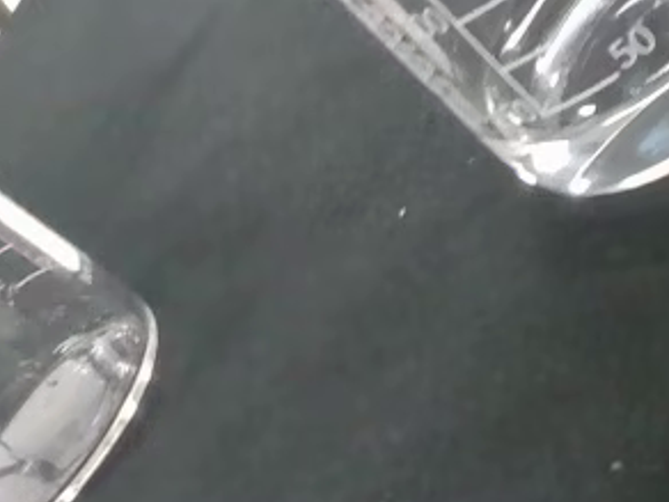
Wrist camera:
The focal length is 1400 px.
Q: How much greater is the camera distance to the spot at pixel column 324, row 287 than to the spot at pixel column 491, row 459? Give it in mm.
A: Approx. 68 millimetres.
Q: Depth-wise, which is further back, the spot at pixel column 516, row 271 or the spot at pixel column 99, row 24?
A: The spot at pixel column 99, row 24.
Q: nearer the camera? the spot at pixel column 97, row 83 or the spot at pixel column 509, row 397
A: The spot at pixel column 509, row 397.
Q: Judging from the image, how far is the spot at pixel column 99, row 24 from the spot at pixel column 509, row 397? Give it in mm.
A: Approx. 350 millimetres.
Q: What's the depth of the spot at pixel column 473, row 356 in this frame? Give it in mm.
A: Approx. 194 millimetres.
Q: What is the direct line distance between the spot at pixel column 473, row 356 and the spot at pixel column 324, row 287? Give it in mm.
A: Approx. 55 millimetres.
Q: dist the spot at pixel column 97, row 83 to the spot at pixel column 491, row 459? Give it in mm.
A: Approx. 303 millimetres.
